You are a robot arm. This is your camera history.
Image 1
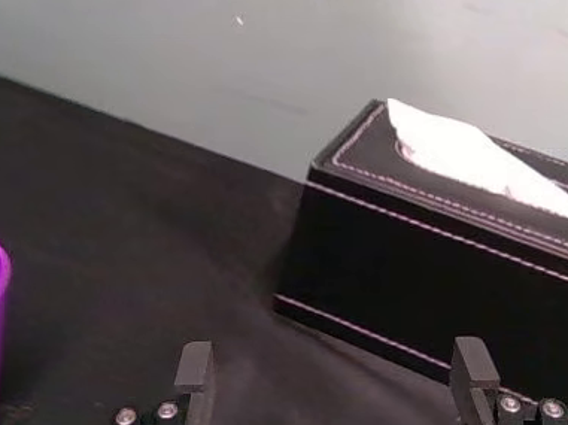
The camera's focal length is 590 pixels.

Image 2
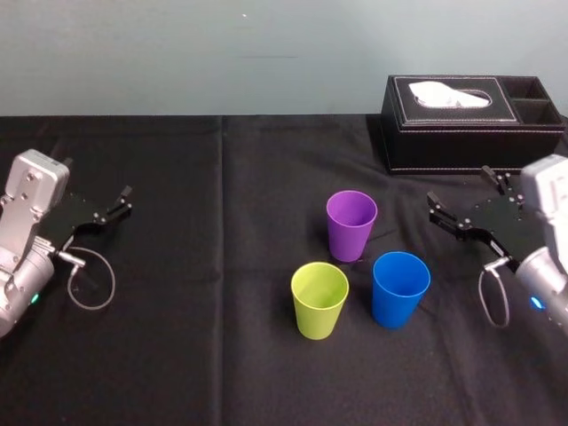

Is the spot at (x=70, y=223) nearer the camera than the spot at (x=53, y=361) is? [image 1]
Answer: No
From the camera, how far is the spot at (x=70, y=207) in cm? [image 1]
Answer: It's about 38.2 centimeters away.
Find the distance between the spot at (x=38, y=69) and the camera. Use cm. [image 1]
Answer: Close to 85.1 centimeters.
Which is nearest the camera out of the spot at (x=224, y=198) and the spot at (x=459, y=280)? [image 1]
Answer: The spot at (x=459, y=280) is nearer the lens.
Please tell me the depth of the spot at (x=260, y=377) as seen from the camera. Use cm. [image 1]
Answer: 29.1 centimeters, roughly.
